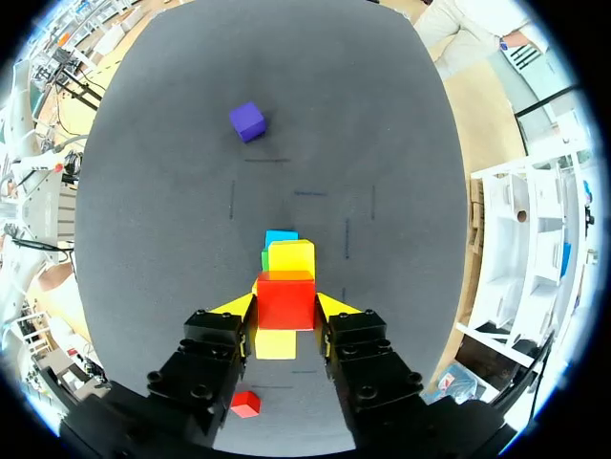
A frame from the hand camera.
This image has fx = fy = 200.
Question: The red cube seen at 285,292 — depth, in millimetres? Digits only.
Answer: 97

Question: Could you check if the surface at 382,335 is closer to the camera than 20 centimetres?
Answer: Yes

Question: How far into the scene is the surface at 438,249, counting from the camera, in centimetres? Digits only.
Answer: 22.8

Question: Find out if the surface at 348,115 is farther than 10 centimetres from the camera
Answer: Yes

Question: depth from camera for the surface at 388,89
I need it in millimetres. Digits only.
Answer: 229

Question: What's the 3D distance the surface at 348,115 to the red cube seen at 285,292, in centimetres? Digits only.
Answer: 22.8

